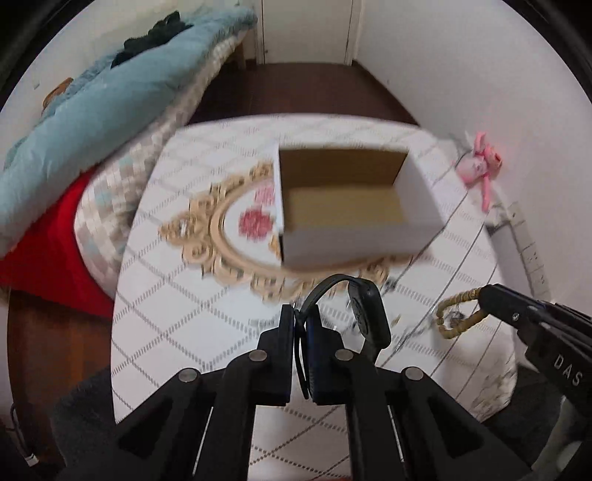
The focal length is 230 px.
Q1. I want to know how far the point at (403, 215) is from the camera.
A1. 28 cm

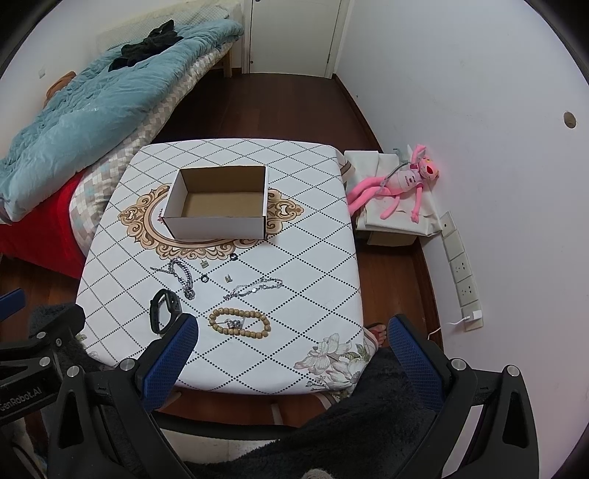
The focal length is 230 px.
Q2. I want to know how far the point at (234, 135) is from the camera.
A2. 121 cm

